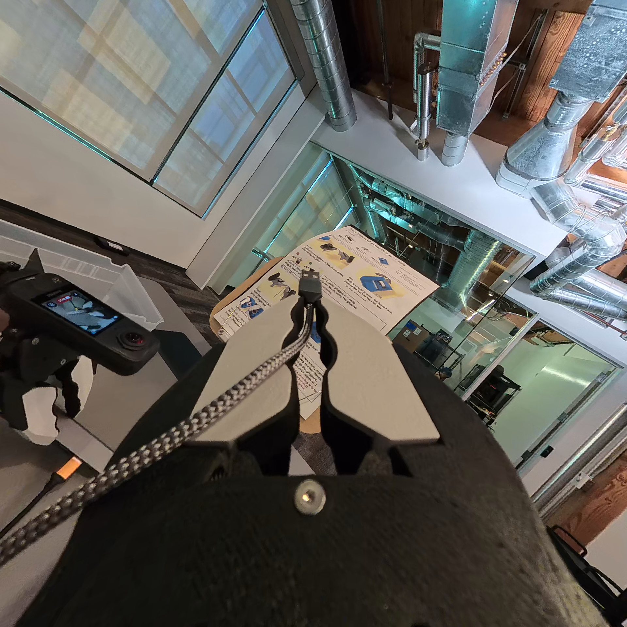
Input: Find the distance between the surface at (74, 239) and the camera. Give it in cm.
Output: Depth: 237 centimetres.
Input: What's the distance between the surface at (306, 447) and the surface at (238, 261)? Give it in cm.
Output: About 270 centimetres apart.
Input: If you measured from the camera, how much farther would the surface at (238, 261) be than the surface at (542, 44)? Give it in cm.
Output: The surface at (238, 261) sits 181 centimetres further back.
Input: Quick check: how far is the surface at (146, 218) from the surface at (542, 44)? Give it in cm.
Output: They're about 379 centimetres apart.
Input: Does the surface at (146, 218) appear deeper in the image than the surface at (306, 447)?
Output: Yes
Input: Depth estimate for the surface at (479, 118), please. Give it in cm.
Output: About 213 centimetres from the camera.
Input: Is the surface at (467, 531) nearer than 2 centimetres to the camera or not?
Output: No
